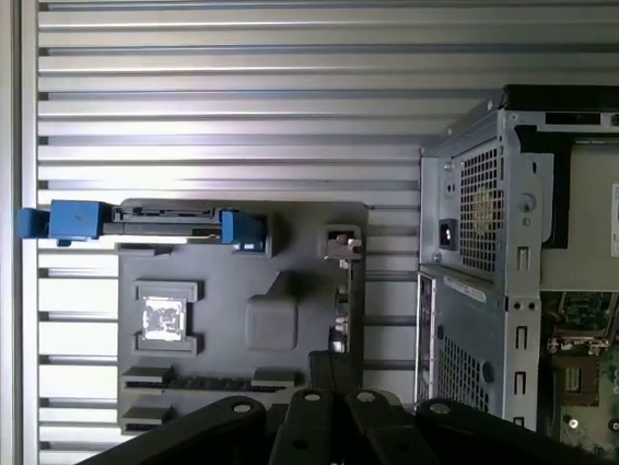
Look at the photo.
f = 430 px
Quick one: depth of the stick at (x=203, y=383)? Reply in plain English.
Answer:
I'd say 0.364 m.
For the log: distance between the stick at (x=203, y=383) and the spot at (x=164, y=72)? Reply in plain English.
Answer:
It comes to 0.273 m.
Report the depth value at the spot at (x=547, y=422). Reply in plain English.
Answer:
It's 0.368 m away.
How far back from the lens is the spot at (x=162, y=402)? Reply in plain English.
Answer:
The camera is 0.376 m from the spot at (x=162, y=402).
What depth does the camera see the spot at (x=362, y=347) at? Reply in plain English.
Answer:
Somewhere near 0.380 m.
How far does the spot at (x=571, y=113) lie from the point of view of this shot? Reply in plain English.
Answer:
0.211 m from the camera.
